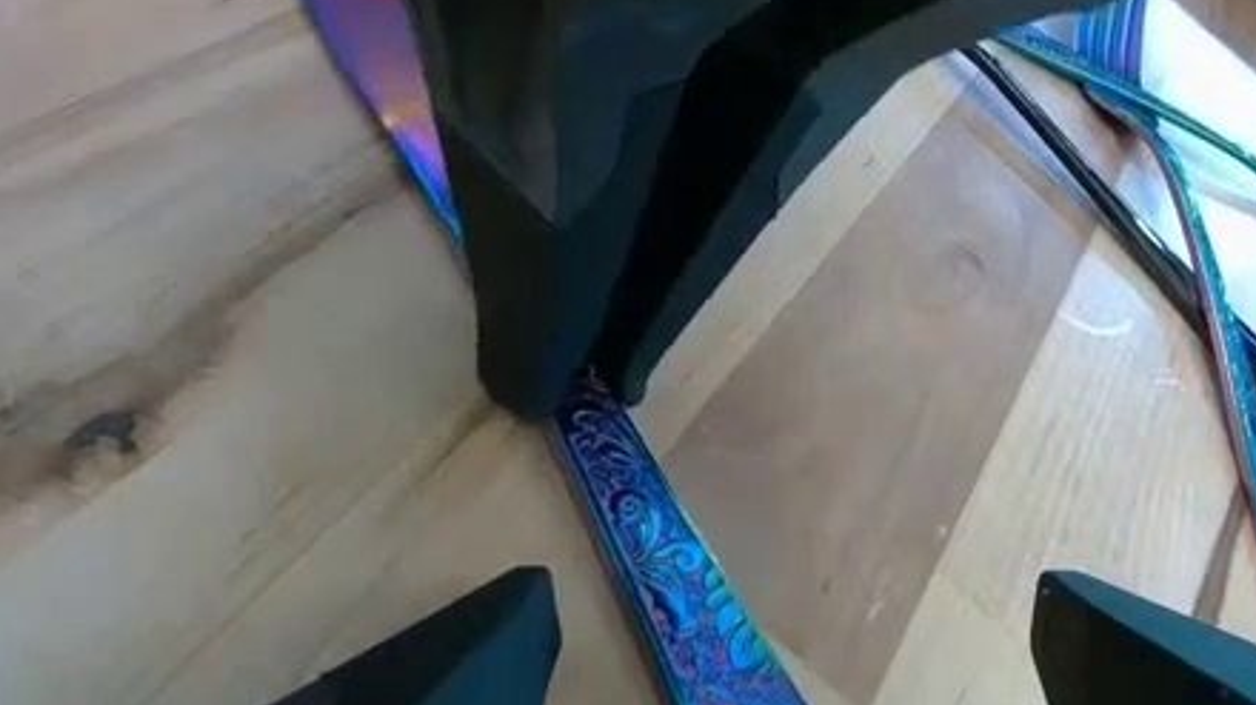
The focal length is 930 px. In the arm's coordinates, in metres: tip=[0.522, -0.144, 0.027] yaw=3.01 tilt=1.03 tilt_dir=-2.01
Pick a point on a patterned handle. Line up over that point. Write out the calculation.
Patterned handle: pixel (709, 646)
Spot straight below the gripper: (729, 648)
Gap right in the picture ≈ -0.003 m
Gap up in the picture ≈ 0.000 m
Picture right, in the arm's axes = (cos(yaw), sin(yaw)) = (cos(3.01), sin(3.01)) = (-0.991, 0.131)
Picture up, in the arm's axes = (-sin(yaw), cos(yaw)) = (-0.131, -0.991)
Move = gap right × picture right + gap up × picture up = -0.003 × (-0.991, 0.131) + 0.000 × (-0.131, -0.991) = (0.003, 0.000) m
Goal = tip + move = (0.522, -0.144) + (0.003, 0.000) = (0.525, -0.144) m
Distance to move = √(0.003² + 0.000²) = 0.003 m
Lined up before moving (within 0.02 m)? 0.003 < 0.02, so yes
